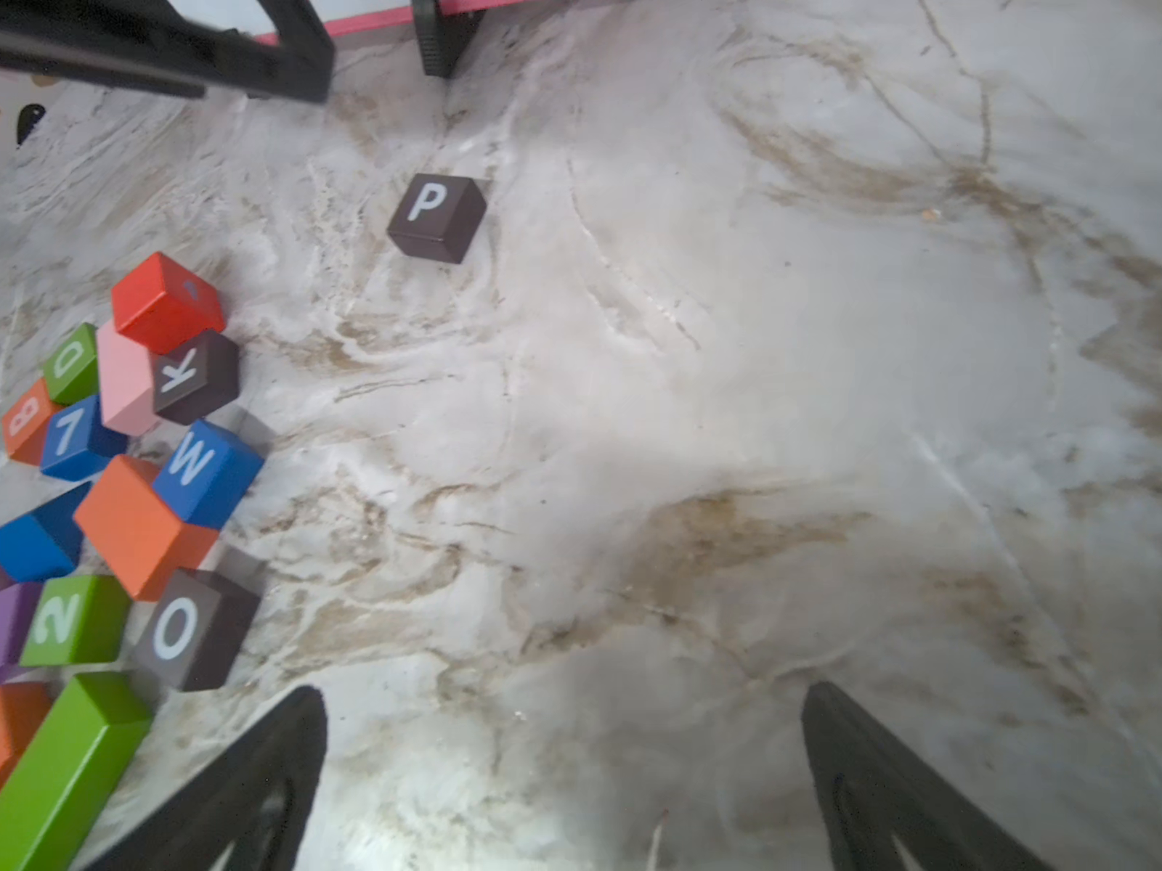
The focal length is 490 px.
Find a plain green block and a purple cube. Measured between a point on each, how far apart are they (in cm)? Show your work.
Plain green block: at (55, 793), depth ≈ 15.6 cm
Purple cube: at (2, 615), depth ≈ 19.2 cm
Gap across the image ≈ 7.1 cm
Depth gap = 19.2 - 15.6 = 3.6 cm
Distance = √(gap across the image² + depth gap²) = √(7.1² + 3.6²) = 8.0 cm
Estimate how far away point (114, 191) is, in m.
0.320
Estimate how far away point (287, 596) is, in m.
0.172
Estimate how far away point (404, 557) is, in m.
0.163
